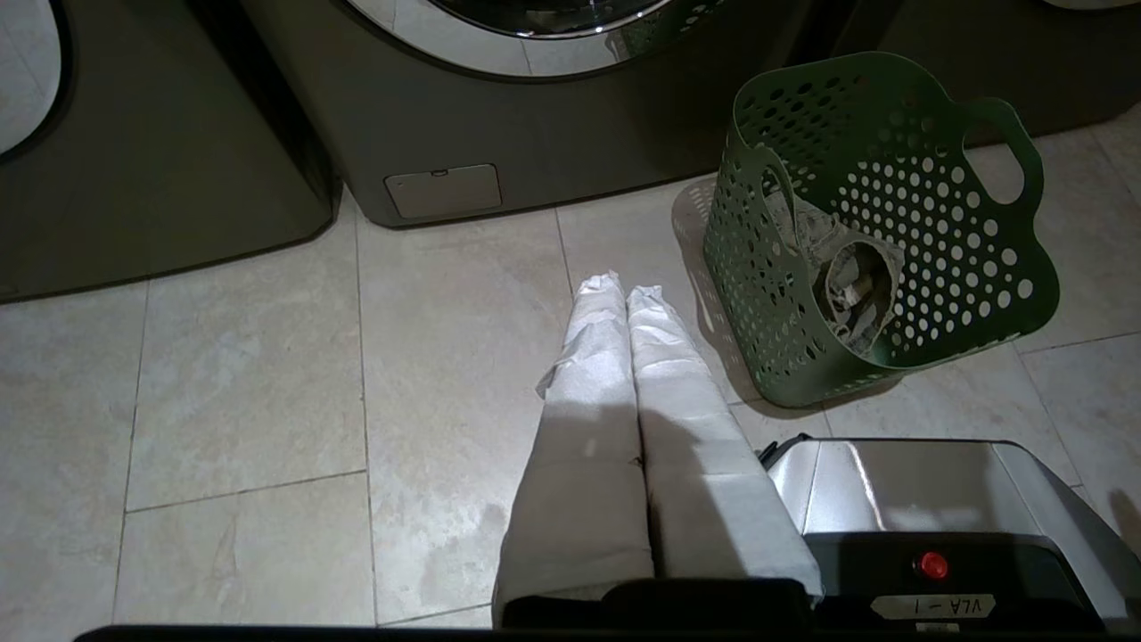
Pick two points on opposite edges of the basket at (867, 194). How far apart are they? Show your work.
Actual size: about 43.6 cm
Opposite edges: (824, 60), (923, 369)
Apparent size = sqrt((923 - 824)^2 + (369 - 60)^2) = 324 px
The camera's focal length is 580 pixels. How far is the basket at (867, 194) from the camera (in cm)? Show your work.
Distance from the camera = focal length * actual size / apparent size = 580 * 43.6 / 324 = 78.0 cm
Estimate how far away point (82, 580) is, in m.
0.798
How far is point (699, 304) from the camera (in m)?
0.935
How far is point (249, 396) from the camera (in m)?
0.883
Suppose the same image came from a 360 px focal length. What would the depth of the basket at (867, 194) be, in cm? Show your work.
Distance from the camera = focal length * actual size / apparent size = 360 * 43.6 / 324 = 48.4 cm
